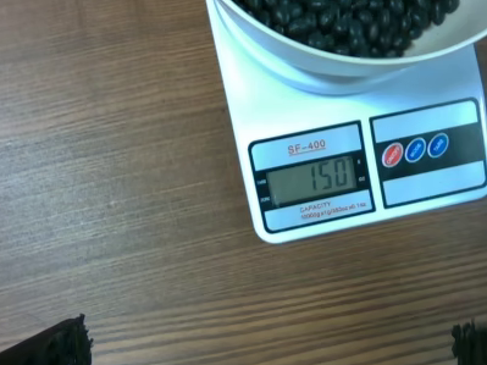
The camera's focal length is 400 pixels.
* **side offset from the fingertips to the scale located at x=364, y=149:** 2 in to the right
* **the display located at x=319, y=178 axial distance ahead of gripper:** 6 in
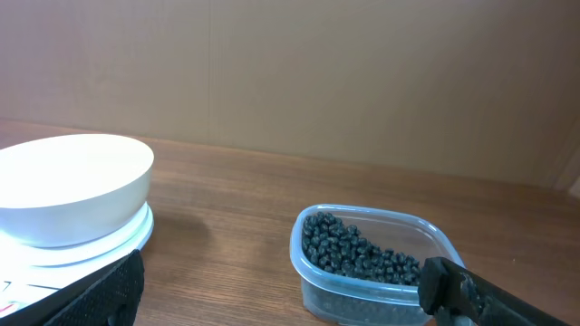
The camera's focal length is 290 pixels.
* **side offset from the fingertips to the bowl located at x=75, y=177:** 11 in to the left
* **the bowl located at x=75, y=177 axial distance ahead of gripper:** 10 in
